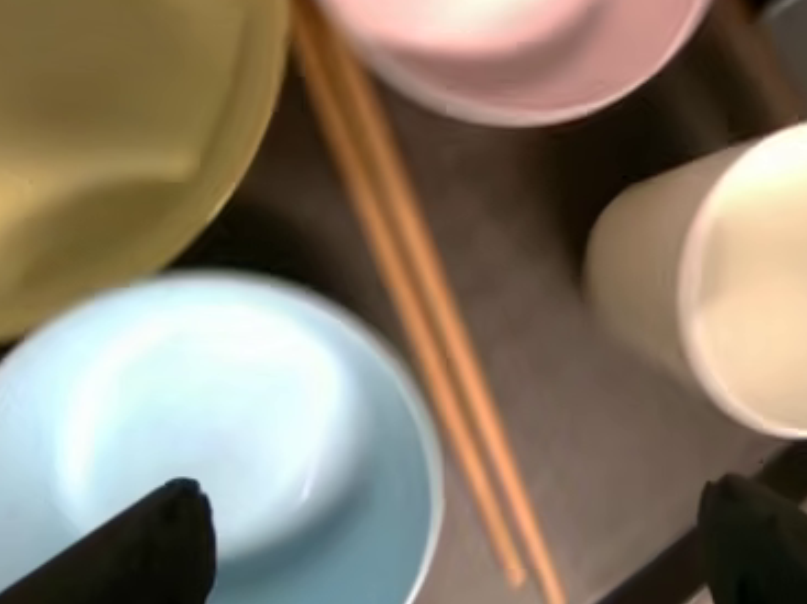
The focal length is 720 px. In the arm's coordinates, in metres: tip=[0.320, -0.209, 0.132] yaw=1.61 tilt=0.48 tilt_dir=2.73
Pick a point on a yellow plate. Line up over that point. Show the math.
Yellow plate: at (14, 18)
Spot straight below the gripper: (363, 372)
Offset right in the image ~ -0.098 m
Offset up in the image ~ 0.101 m
Image right, in the arm's axes = (cos(yaw), sin(yaw)) = (cos(1.61), sin(1.61)) = (-0.039, 0.999)
Image up, in the arm's axes = (-sin(yaw), cos(yaw)) = (-0.999, -0.039)
Move = offset right * image right + offset up * image up = -0.098 * (-0.039, 0.999) + 0.101 * (-0.999, -0.039) = (-0.097, -0.102) m
Goal = tip + move = (0.320, -0.209) + (-0.097, -0.102) = (0.223, -0.311) m
Distance to move = sqrt((-0.097)**2 + (-0.102)**2) = 0.141 m
Lined up already (within 0.02 m)? 0.141 >= 0.02, so no
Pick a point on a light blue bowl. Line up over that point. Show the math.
Light blue bowl: at (209, 378)
Spot straight below the gripper: (363, 372)
Offset right in the image ~ -0.044 m
Offset up in the image ~ -0.005 m
Image right, in the arm's axes = (cos(yaw), sin(yaw)) = (cos(1.61), sin(1.61)) = (-0.039, 0.999)
Image up, in the arm's axes = (-sin(yaw), cos(yaw)) = (-0.999, -0.039)
Move = offset right * image right + offset up * image up = -0.044 * (-0.039, 0.999) + (-0.005) * (-0.999, -0.039) = (0.007, -0.044) m
Goal = tip + move = (0.320, -0.209) + (0.007, -0.044) = (0.327, -0.253) m
Distance to move = sqrt(0.007**2 + (-0.044)**2) = 0.045 m
Lined up already (within 0.02 m)? 0.045 >= 0.02, so no
